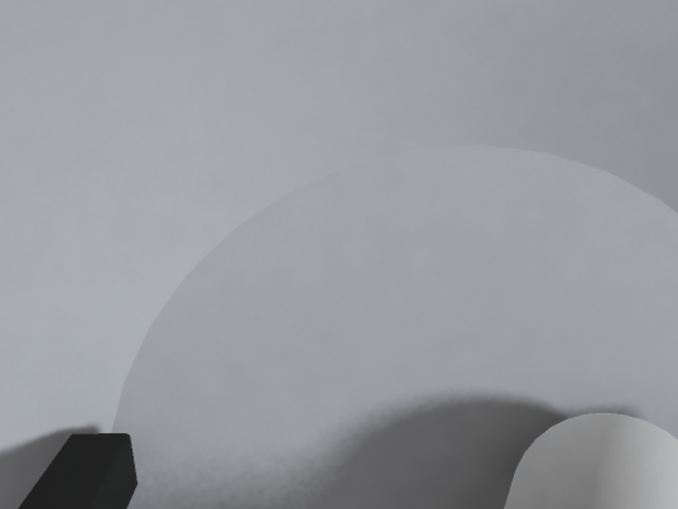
Query: From where the camera stands, is the bulb at 609,500 or the point at 393,345 closer? Reply in plain English.
Result: Of the bulb at 609,500 and the point at 393,345, nearest the camera position is the bulb at 609,500.
Query: How far back from the lens is the plate at 342,244? Reply in plain English.
Result: The scene depth at the plate at 342,244 is 11.1 cm.
Query: What's the camera's distance to the point at 554,188? Reply in plain English.
Result: From where the picture was taken, the point at 554,188 is about 11.1 cm away.
Query: The point at 500,340 is how far from the camera? Reply in plain English.
Result: The distance between the lens and the point at 500,340 is 11.5 cm.
Query: How far is the point at 203,66 from where the picture was taken? Reply in plain English.
Result: The estimated depth of the point at 203,66 from the camera is 9.6 cm.
Query: Can you tell how far the point at 457,66 is from the camera? Reply in plain English.
Result: Relative to the camera, the point at 457,66 sits at a depth of 10.2 cm.
